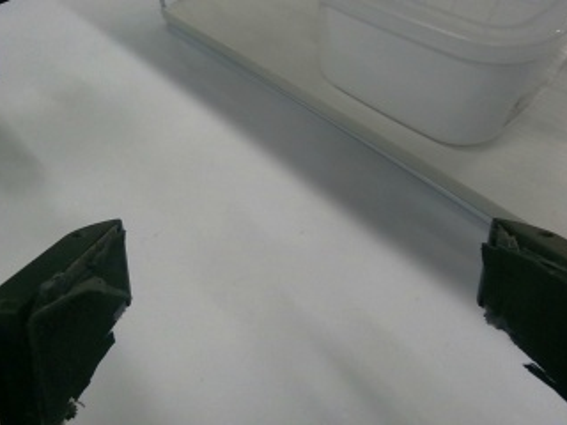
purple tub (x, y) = not in this picture
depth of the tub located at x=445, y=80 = 17.8 cm
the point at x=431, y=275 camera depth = 18.6 cm
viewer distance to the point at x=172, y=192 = 22.4 cm
